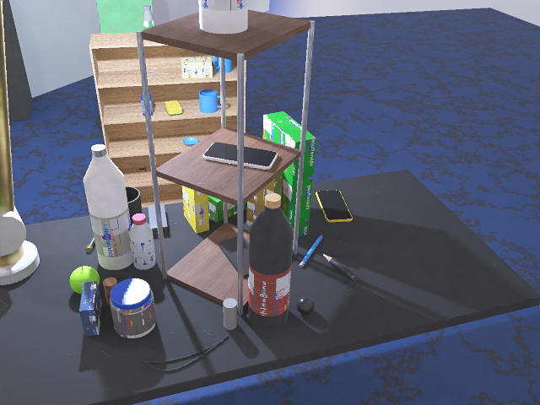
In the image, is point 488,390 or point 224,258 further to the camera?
point 488,390

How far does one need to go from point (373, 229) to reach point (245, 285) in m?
0.425

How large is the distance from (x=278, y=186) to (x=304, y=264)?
0.209 metres

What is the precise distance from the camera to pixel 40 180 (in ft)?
9.148

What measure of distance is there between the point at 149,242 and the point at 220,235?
20.4cm

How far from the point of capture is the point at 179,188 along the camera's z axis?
272.3 cm

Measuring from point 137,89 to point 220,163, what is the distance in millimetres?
1430

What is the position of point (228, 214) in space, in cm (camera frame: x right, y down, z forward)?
(-11.7, 3.4, 145.7)

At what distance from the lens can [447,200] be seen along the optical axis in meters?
2.755

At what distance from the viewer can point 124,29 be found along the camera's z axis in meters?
3.108

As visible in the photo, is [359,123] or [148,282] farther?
[359,123]

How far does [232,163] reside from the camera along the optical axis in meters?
1.112

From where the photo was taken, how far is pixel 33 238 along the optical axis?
4.456ft

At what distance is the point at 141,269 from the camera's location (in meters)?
1.270

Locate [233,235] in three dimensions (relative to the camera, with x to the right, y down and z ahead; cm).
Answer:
(-9.6, 8.8, 137.2)

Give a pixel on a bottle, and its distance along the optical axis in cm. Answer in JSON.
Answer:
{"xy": [142, 243], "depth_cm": 122.6}

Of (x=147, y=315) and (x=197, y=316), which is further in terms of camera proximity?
(x=197, y=316)

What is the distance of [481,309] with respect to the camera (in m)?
1.194
